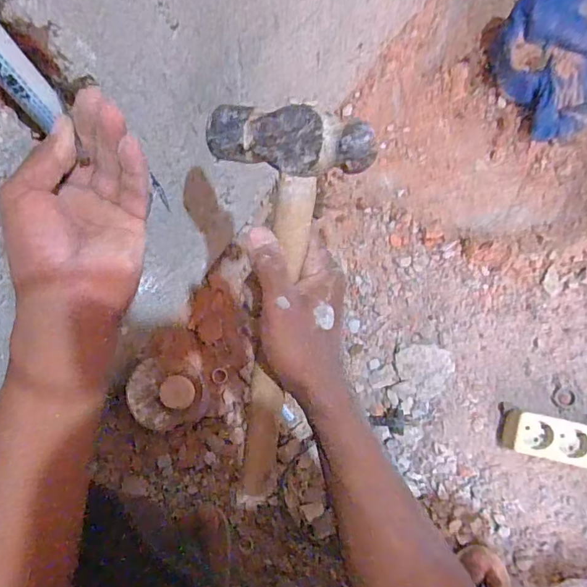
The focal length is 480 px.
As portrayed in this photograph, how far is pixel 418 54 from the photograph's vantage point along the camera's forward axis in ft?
2.691

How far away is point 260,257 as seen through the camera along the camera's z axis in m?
0.323

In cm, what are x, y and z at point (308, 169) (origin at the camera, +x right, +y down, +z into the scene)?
(0.6, -7.3, 31.7)

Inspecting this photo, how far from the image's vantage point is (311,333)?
32.0 centimetres

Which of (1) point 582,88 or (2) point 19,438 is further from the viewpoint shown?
(1) point 582,88

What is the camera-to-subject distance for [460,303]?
2.395 ft

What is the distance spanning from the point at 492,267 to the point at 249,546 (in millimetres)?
532

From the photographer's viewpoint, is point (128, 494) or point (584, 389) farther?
point (584, 389)

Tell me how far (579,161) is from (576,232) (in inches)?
4.28

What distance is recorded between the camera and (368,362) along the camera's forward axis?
2.317ft

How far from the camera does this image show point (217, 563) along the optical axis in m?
0.635

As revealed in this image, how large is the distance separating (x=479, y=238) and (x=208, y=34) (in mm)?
496

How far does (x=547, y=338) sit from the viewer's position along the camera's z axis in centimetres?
72.0

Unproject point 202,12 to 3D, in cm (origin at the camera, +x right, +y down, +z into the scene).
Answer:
(-6.8, -19.4, 36.8)

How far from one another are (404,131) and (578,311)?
36.2 cm

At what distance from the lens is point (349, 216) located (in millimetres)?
753

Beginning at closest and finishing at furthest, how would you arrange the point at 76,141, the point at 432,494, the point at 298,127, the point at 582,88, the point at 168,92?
the point at 76,141 < the point at 298,127 < the point at 168,92 < the point at 432,494 < the point at 582,88

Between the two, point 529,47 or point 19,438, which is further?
point 529,47

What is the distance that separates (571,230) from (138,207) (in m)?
0.653

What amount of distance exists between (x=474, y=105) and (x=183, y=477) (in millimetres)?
700

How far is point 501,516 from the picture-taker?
0.669 metres

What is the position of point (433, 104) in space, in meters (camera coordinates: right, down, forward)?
(0.204, -0.275, 0.810)

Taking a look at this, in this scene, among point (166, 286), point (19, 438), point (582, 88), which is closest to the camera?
point (19, 438)
